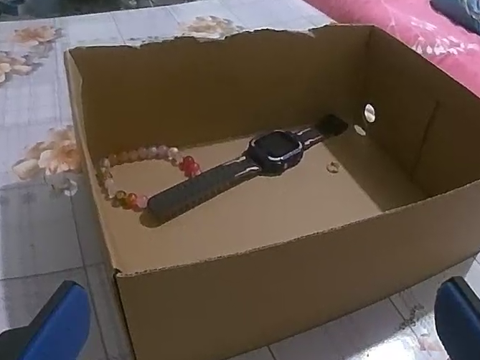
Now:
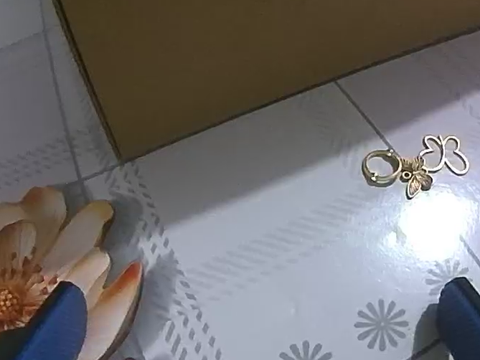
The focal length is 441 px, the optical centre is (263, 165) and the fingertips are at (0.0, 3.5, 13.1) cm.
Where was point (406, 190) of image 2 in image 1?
out of view
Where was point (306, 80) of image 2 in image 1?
[250, 348]
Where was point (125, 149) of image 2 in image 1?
out of view
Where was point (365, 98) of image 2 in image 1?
[284, 359]
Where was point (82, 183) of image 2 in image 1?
out of view
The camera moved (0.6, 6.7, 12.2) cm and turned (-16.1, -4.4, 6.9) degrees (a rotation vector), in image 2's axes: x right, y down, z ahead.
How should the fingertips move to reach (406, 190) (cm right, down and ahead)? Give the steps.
Match in image 1: out of view, so can't triangulate
Depth ~ 13.7 cm
Right of the camera ~ 4.6 cm
Down from the camera ~ 0.8 cm
From the fingertips = (right, down, depth) - fingertips = (4.6, 0.8, 13.7) - (0.0, 3.5, 13.1) = (4.6, -2.7, 0.6) cm
Between the fingers? no
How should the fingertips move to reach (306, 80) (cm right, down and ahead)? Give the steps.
Match in image 1: (250, 348)
Lens distortion: too large to triangulate
Depth ~ 15.5 cm
Right of the camera = (x - centre x) * depth / focal length = (306 - 263) * 15.5 / 441 = 1.5 cm
Down from the camera = (y - centre y) * depth / focal length = (80 - 165) * 15.5 / 441 = -3.0 cm
From the fingertips = (right, down, depth) - fingertips = (1.5, -3.0, 15.5) - (0.0, 3.5, 13.1) = (1.5, -6.5, 2.4) cm
Between the fingers? no
